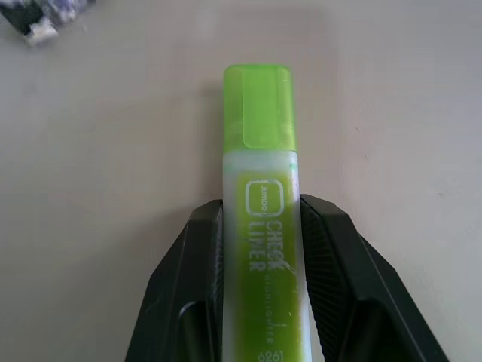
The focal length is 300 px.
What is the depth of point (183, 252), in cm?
6.7
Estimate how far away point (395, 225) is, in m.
0.11
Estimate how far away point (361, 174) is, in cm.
11.1
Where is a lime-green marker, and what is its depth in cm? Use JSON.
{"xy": [265, 318], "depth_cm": 7.9}
